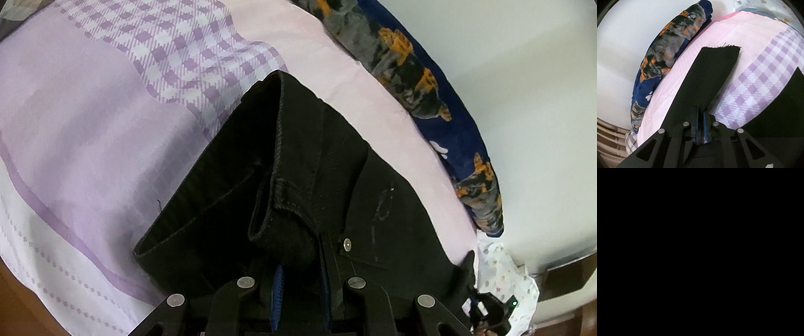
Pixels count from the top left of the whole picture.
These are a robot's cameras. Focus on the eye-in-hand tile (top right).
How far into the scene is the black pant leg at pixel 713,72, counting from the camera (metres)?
roughly 0.153 metres
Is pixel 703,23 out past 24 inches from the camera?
no
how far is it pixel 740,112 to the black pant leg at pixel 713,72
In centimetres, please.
roughly 9.1 centimetres
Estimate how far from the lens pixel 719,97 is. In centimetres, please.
roughly 13.1 centimetres
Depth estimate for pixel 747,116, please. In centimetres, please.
roughly 9.0 centimetres
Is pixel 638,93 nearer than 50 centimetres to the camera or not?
yes
